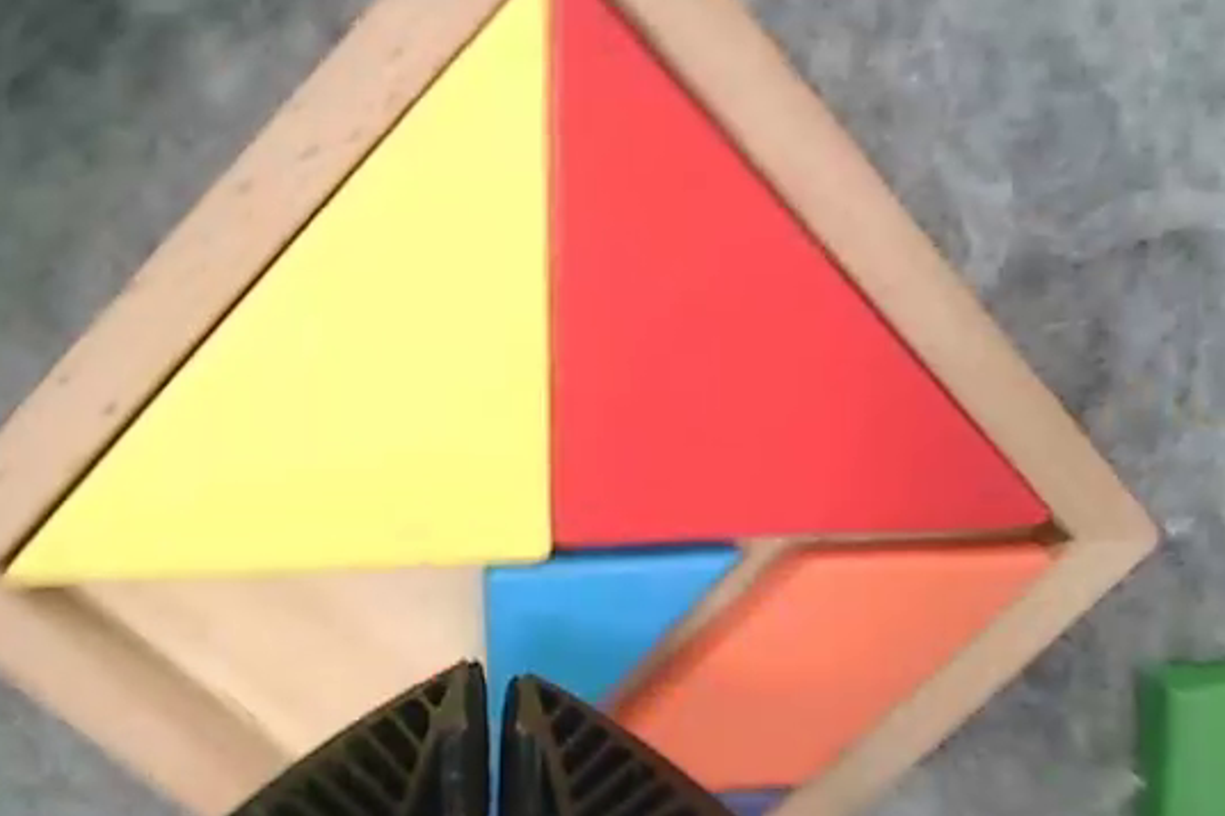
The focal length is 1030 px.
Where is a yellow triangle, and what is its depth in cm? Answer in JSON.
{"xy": [355, 424], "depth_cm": 13.1}
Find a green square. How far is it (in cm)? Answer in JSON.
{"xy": [1205, 812], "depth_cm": 16.7}
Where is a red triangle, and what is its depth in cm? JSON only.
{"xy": [737, 398], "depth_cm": 13.5}
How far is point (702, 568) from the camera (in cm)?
14.2
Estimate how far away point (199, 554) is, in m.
0.13
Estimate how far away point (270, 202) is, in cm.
12.3
